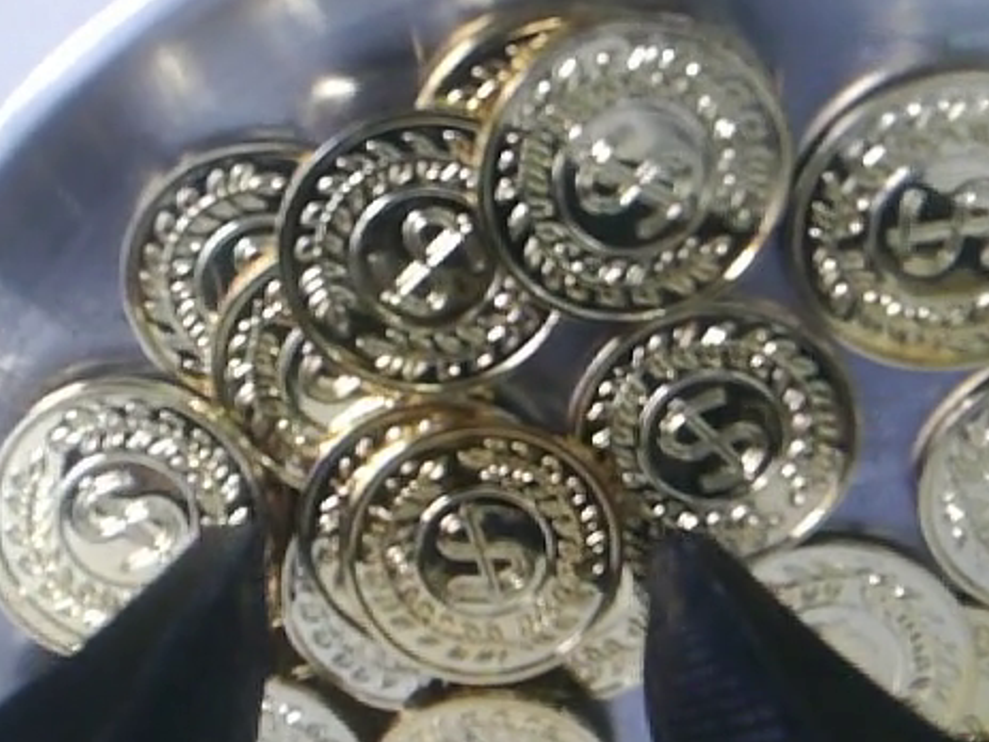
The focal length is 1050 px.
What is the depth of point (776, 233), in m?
0.11
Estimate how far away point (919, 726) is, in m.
0.08
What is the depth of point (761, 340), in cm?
11.8
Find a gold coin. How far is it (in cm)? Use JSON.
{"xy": [960, 205], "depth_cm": 11.0}
